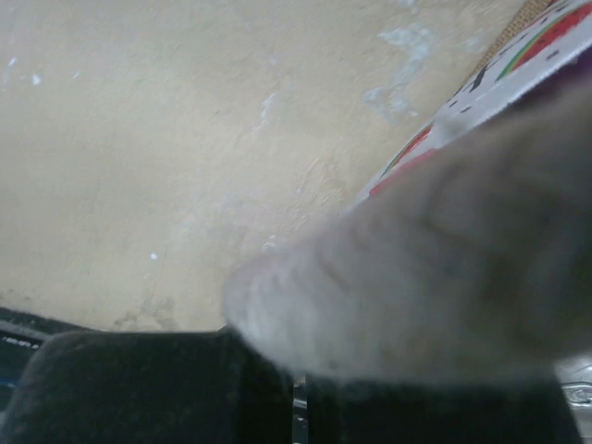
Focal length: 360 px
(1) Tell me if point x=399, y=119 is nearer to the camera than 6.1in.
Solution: No.
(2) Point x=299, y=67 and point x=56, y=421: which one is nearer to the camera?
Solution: point x=56, y=421
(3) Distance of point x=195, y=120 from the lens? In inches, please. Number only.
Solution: 10.4
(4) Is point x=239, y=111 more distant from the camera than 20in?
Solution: No.
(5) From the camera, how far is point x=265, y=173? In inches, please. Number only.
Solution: 10.6
